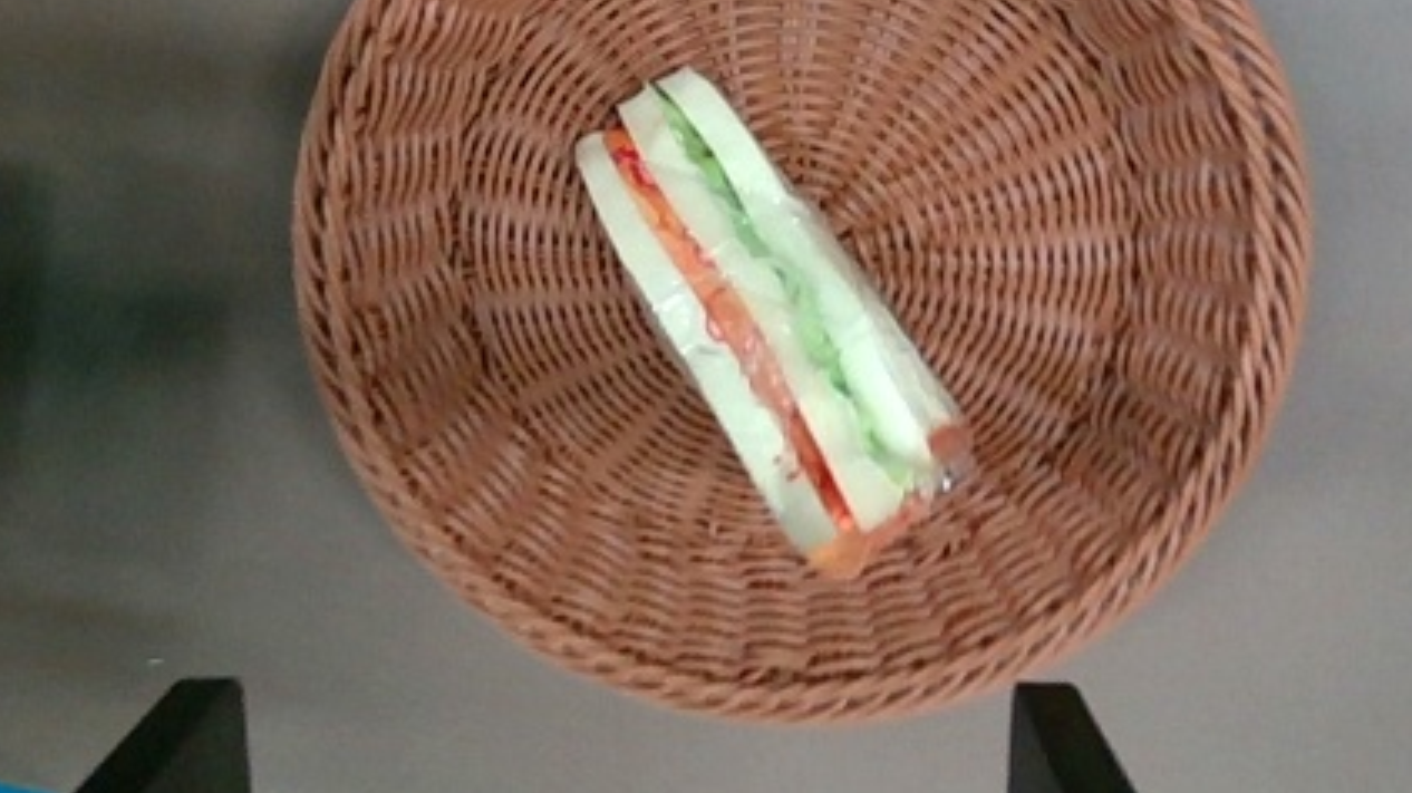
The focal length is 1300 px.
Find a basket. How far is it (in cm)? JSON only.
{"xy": [1092, 68], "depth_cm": 39.6}
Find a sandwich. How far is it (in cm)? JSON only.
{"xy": [774, 319], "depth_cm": 34.0}
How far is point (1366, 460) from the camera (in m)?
0.442
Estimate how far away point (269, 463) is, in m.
0.465
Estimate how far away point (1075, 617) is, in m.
0.399
